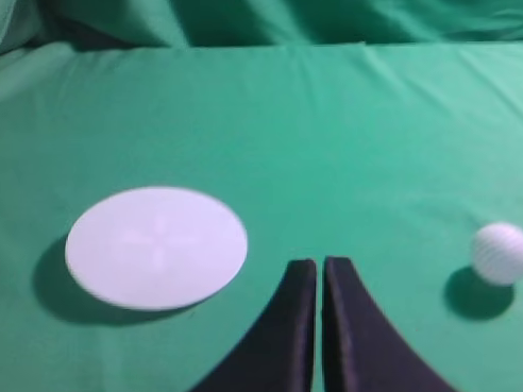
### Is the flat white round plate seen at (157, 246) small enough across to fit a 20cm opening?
yes

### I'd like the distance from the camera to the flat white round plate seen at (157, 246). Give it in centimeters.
36.1cm

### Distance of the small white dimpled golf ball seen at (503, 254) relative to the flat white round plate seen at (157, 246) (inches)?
9.0in

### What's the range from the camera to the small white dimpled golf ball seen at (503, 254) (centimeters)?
33.0cm

